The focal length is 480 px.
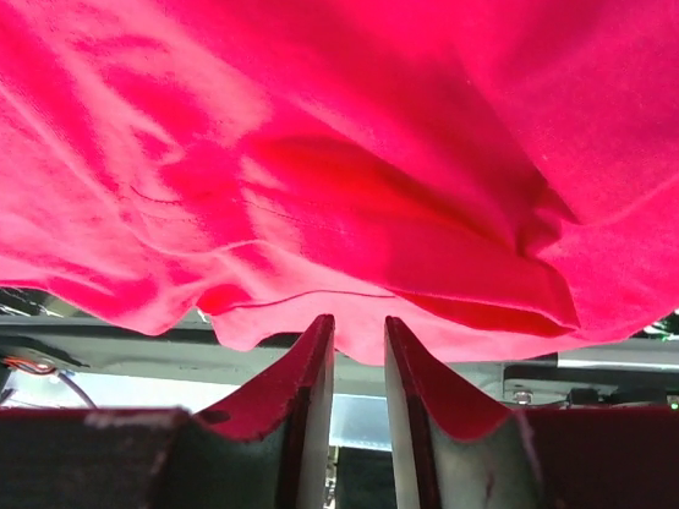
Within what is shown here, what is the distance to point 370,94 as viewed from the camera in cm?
11.2

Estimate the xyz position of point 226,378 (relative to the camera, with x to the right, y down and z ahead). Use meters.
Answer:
(-0.108, 0.120, 0.466)

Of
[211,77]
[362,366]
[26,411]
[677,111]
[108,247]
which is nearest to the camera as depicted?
[26,411]

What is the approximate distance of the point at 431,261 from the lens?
14.7 cm

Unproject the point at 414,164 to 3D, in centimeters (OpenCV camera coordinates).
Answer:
(2.1, -2.5, 13.1)

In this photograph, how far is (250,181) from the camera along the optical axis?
0.469ft

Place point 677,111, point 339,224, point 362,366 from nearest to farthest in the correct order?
point 677,111 < point 339,224 < point 362,366

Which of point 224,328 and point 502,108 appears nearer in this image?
point 502,108

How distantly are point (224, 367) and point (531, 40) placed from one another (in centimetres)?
39.7

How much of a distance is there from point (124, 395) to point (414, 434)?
0.675 m

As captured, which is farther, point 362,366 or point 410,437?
point 362,366

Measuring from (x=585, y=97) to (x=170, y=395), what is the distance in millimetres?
605

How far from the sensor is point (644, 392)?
284mm

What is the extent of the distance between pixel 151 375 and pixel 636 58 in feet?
1.701

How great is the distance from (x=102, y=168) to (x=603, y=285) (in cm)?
17.6

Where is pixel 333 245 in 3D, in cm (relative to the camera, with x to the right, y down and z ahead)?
(-0.2, -0.3, 14.7)

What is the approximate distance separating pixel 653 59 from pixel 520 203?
6.4cm

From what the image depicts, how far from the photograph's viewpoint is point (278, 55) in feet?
0.350

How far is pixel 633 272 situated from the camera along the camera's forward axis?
0.540 feet

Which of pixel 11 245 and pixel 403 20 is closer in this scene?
pixel 403 20

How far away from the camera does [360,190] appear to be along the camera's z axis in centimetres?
14.2

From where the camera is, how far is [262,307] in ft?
0.822

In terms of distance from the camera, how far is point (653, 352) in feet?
0.866
